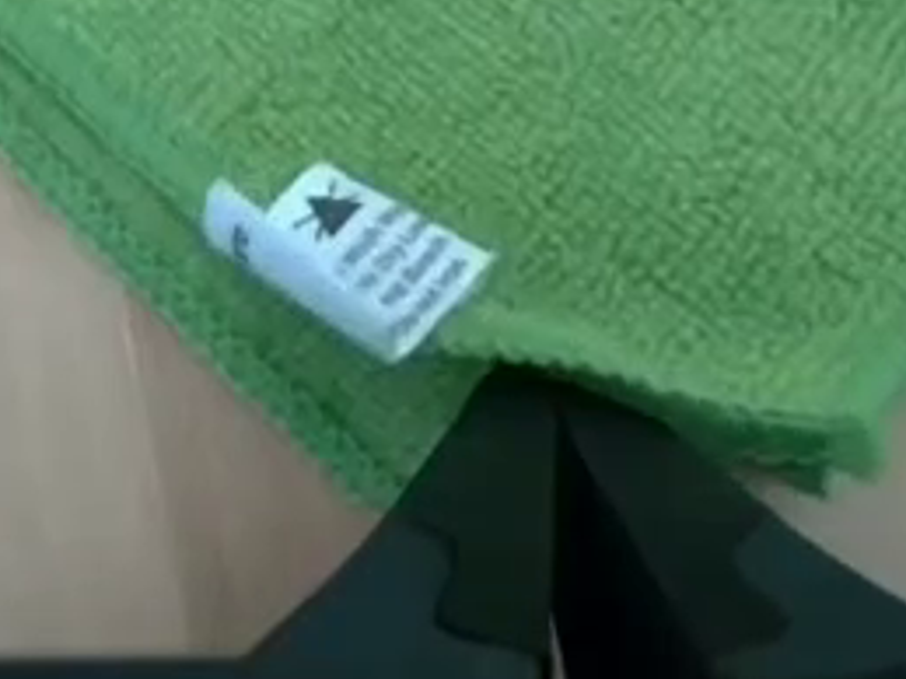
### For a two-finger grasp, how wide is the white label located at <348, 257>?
About 13 mm

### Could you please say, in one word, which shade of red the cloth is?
Green

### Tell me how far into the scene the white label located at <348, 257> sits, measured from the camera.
About 105 mm

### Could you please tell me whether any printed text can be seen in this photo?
Yes, there is printed text.

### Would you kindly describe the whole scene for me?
A green, textured cloth with a stitched edge lies on a light brown surface that looks like wood. A folded white label with dark print and a dark symbol is attached near its edge. The dark fingers of a gripper reach in from the bottom of the view, close to the cloth.

